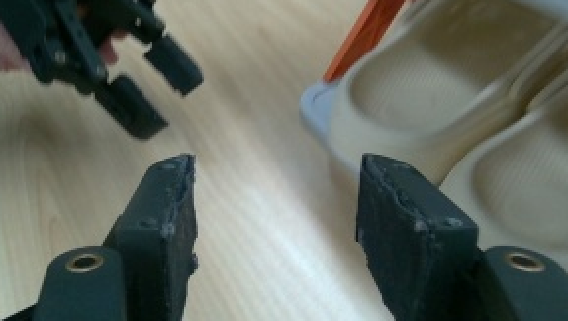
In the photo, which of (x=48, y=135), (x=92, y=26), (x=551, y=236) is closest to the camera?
(x=551, y=236)

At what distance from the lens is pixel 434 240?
7.4cm

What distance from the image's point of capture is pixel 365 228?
103 mm

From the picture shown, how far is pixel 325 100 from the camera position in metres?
0.333

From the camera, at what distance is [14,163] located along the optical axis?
31.4 centimetres

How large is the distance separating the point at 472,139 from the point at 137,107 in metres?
0.186

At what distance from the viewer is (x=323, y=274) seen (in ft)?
0.843

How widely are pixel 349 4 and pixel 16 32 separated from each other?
0.998ft

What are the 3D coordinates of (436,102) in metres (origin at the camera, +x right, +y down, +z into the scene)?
(0.089, -0.034, 0.263)

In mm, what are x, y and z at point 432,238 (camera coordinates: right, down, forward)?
(24, 13, 74)

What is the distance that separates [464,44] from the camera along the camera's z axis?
0.887ft

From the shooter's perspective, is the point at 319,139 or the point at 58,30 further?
the point at 319,139

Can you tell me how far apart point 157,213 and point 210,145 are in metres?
0.249

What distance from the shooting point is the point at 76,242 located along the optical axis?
27.1cm

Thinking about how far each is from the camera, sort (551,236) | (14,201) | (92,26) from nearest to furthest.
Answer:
1. (551,236)
2. (92,26)
3. (14,201)

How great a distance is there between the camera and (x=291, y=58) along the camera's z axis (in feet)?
1.243

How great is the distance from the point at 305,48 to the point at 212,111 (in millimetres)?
106

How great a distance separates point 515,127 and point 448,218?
183 millimetres

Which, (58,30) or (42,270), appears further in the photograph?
(42,270)

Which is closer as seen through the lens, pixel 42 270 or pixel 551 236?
pixel 551 236

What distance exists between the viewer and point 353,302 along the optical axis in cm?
24.6

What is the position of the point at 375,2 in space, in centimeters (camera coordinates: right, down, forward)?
(6.2, -10.9, 30.7)
